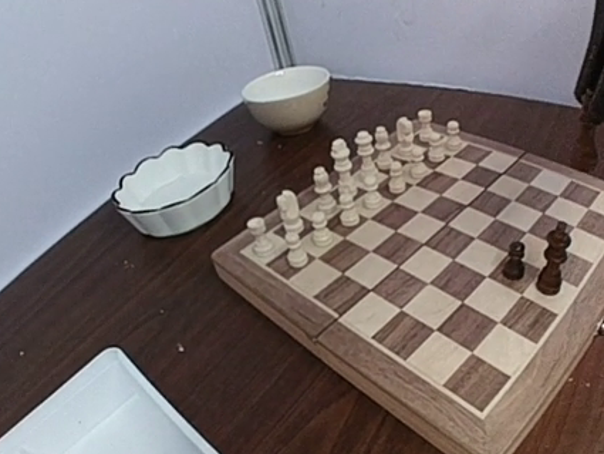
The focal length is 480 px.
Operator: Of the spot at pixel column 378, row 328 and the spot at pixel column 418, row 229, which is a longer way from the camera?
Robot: the spot at pixel column 418, row 229
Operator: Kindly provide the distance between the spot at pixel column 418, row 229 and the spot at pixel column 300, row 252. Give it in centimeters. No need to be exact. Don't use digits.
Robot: ten centimetres
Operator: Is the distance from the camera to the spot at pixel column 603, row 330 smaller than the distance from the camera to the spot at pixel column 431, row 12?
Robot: yes
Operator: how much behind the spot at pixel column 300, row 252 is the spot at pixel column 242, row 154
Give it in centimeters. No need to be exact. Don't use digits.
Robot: twenty-three centimetres
